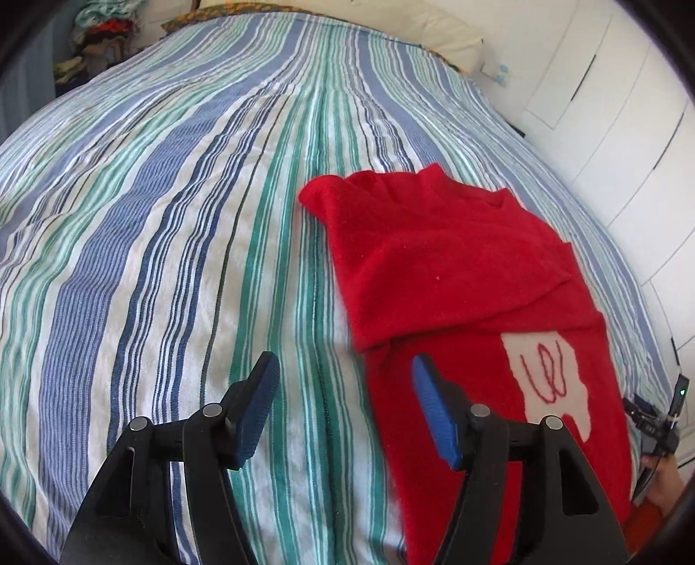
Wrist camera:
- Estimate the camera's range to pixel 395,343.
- ~15.5 cm
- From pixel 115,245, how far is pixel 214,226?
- ~8.0 cm
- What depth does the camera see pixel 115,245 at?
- ~13.7 cm
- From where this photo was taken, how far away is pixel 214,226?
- ~16.9 cm
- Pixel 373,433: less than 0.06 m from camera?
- no
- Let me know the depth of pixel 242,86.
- ~36.5 cm
